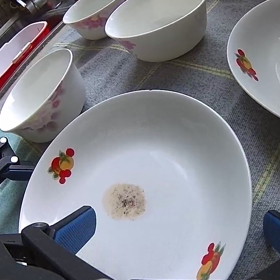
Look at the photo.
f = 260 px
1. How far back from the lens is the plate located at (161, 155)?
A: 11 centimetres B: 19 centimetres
B
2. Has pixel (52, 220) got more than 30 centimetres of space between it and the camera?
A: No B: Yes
A
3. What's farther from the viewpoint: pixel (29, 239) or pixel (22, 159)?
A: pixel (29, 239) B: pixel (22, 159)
B
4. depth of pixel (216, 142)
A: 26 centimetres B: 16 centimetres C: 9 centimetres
B
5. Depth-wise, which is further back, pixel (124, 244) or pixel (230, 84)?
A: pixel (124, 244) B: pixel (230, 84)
B
